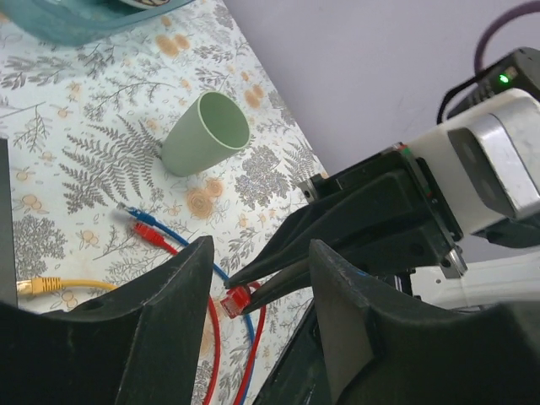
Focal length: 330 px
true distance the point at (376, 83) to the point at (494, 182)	23.7 inches
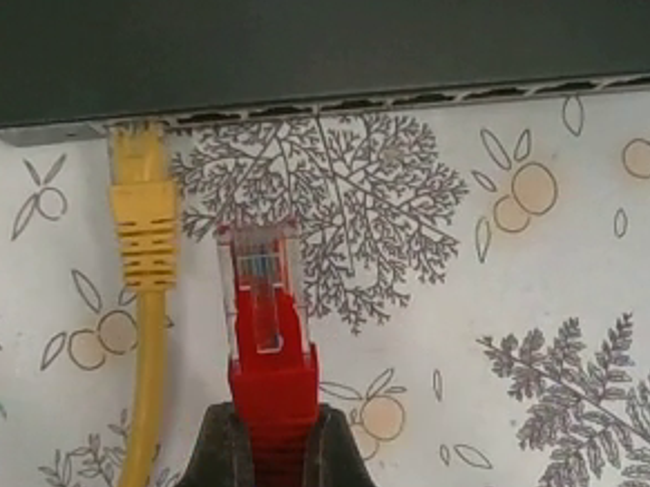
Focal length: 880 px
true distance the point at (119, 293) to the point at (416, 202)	2.7 inches
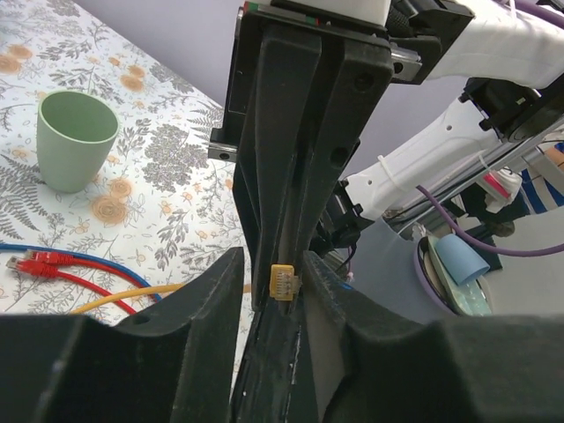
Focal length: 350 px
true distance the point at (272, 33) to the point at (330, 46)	0.9 inches
